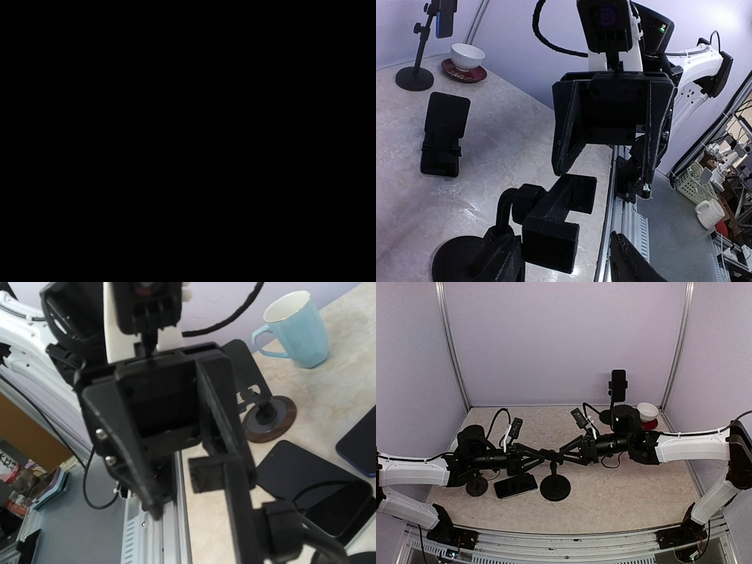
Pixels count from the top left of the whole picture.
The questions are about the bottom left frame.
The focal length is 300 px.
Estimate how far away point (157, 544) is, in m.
0.44
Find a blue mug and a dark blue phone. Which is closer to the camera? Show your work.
Blue mug: pixel (297, 329), depth ≈ 42.3 cm
Dark blue phone: pixel (361, 440), depth ≈ 32.6 cm
Depths: 32.6 < 42.3
Answer: dark blue phone
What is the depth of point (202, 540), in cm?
39.1
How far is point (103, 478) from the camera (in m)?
0.68
